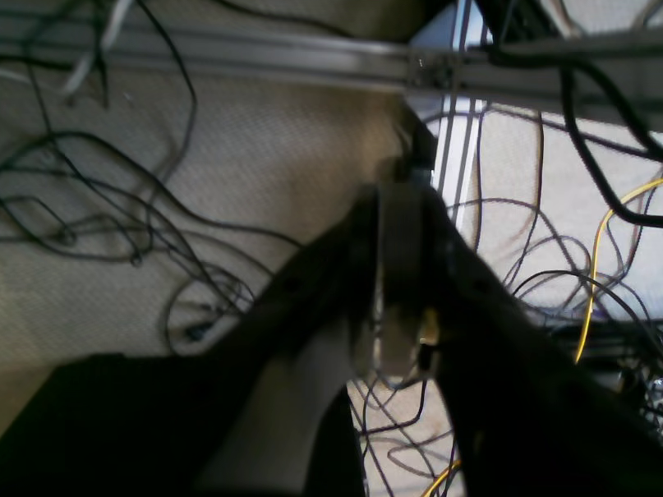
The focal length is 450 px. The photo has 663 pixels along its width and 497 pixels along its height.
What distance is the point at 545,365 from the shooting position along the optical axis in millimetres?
63

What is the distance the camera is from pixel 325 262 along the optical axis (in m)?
0.093

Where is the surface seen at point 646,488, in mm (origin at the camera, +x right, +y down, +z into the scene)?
(35, 27, 45)

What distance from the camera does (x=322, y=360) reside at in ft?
0.290

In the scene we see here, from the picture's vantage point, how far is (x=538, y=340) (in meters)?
0.068

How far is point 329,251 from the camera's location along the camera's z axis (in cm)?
9.7

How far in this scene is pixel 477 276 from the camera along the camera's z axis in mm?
85

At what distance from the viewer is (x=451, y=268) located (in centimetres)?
8.7

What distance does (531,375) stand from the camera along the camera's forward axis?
6.2cm

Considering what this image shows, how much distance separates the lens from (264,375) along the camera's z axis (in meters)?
0.067
